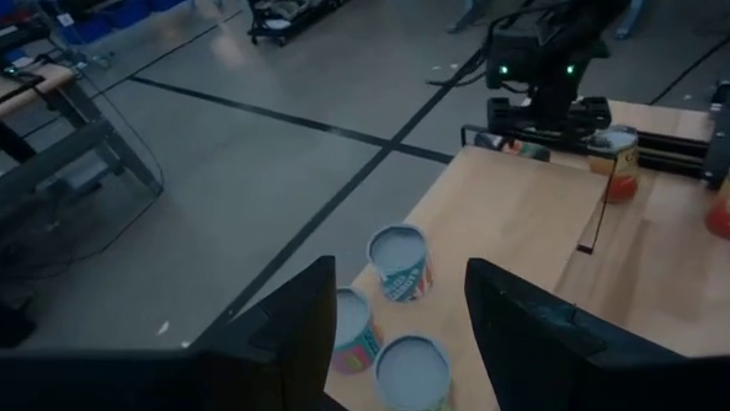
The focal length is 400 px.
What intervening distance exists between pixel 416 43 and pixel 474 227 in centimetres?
318.4

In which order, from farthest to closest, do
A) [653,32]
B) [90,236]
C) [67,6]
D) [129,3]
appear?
[129,3] → [67,6] → [653,32] → [90,236]

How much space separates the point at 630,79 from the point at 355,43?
88.13 inches

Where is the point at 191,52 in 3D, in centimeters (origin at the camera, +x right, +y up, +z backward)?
(-194.4, 171.8, -449.9)

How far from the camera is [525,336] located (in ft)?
0.24

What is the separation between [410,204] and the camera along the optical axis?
78.96 inches

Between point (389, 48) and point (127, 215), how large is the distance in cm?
237.6

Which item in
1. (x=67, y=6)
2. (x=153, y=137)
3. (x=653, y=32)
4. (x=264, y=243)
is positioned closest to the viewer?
(x=264, y=243)

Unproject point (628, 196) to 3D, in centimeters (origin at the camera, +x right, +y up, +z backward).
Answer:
(42.7, 1.5, -63.2)

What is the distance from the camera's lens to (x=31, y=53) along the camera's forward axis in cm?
252.7

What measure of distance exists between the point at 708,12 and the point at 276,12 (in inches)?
140.24

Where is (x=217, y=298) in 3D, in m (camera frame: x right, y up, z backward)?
(-0.688, -0.433, -1.861)

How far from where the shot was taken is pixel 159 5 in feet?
15.55

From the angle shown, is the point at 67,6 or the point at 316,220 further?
the point at 67,6

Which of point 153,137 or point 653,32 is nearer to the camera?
point 653,32

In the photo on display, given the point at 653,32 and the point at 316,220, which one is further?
the point at 653,32

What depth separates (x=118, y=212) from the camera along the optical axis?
255.7cm

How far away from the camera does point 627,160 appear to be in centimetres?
58.6

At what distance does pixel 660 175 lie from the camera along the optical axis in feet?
2.15

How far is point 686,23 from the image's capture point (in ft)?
8.49

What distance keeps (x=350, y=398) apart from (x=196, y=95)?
3.79 m

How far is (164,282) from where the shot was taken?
2016 millimetres

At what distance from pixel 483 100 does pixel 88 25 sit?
436.2cm
